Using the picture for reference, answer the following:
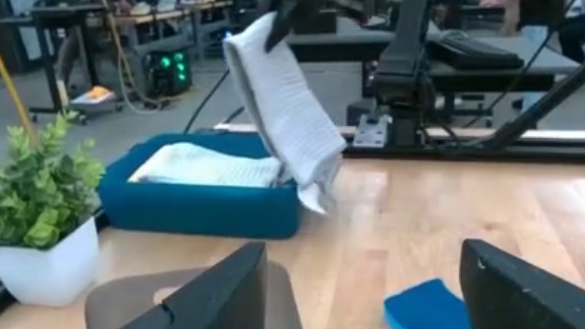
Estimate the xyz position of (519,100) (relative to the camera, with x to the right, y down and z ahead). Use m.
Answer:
(0.542, -0.154, 1.119)

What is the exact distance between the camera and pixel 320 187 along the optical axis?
0.549m

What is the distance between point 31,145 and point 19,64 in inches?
212.52

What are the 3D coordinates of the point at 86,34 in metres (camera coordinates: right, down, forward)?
(-1.752, -1.106, 4.193)

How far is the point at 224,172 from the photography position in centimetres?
59.4

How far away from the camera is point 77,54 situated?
4.282 metres

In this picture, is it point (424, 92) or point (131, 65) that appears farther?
point (131, 65)

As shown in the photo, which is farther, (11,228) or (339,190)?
(339,190)

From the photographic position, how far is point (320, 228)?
0.573m

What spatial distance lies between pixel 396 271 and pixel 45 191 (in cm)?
32.9

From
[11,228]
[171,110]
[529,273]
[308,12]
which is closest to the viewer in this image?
[529,273]

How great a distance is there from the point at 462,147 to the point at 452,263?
0.316 m

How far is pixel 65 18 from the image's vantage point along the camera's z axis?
3.869 metres

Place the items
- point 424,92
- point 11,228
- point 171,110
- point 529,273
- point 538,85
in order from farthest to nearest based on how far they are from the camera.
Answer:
point 171,110 → point 538,85 → point 424,92 → point 11,228 → point 529,273

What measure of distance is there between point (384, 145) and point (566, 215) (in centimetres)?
29.8

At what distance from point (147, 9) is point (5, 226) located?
4.396m

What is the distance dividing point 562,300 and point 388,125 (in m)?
0.764

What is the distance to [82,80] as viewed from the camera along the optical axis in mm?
4589

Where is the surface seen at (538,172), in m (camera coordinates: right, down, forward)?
(0.367, 0.012, 0.695)

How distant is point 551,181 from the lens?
66.3cm

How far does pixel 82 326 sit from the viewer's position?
435 millimetres

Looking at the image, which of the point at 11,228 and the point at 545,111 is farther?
the point at 545,111

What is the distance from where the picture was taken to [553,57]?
44.69 inches
